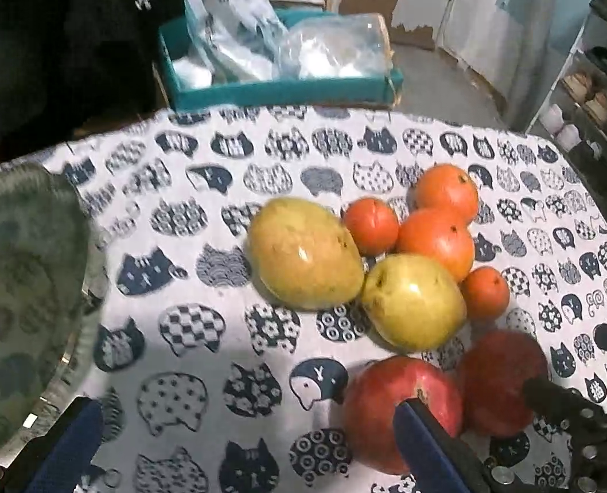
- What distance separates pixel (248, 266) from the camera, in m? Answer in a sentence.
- Measured from the camera, pixel (248, 266) is 0.247 m away.
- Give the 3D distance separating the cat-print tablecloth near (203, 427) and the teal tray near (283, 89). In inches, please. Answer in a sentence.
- Measured point to point, the cat-print tablecloth near (203, 427) and the teal tray near (283, 89) are 16.5 in apart.
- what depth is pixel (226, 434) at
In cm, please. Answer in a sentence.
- Pixel (226, 434) is at a depth of 16.9 cm.
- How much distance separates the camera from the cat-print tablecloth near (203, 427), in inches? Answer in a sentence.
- Seen from the camera, the cat-print tablecloth near (203, 427) lies at a depth of 6.7 in.
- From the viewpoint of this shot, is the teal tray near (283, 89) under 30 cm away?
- no
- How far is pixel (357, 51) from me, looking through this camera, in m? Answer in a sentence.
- Seen from the camera, pixel (357, 51) lies at a depth of 0.500 m.
